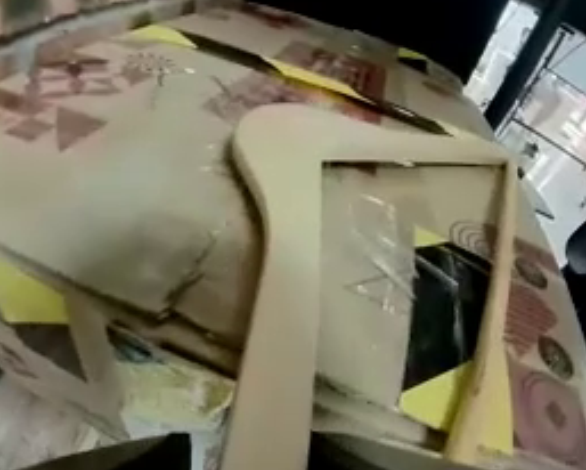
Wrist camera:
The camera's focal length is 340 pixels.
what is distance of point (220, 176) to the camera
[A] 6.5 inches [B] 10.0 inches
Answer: [A]
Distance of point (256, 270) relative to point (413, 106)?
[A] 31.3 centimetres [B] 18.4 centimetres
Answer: [A]
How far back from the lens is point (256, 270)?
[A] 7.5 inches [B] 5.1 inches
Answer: [B]
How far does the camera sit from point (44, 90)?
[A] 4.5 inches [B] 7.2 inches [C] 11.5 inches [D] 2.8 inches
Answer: [B]
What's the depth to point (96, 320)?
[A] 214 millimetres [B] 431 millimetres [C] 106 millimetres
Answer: [C]
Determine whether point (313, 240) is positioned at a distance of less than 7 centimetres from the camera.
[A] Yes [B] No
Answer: [B]
